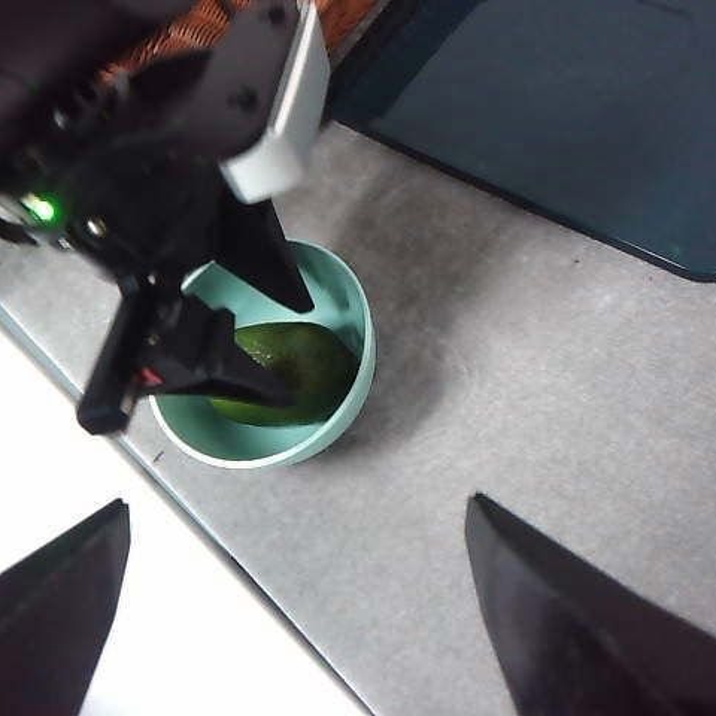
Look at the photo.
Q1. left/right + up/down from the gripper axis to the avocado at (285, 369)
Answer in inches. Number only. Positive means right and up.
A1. [-0.2, -1.9]

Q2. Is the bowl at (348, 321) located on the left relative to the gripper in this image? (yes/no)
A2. no

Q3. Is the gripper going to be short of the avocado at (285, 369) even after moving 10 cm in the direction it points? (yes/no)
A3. yes

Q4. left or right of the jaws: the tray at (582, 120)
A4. right

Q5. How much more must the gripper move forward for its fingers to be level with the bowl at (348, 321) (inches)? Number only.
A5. 9.0

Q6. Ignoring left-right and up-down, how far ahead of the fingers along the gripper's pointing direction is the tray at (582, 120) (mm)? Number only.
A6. 273

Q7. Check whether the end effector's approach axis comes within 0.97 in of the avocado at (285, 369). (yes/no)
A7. no

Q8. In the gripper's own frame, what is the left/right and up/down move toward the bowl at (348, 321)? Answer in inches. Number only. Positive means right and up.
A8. [1.0, -1.5]

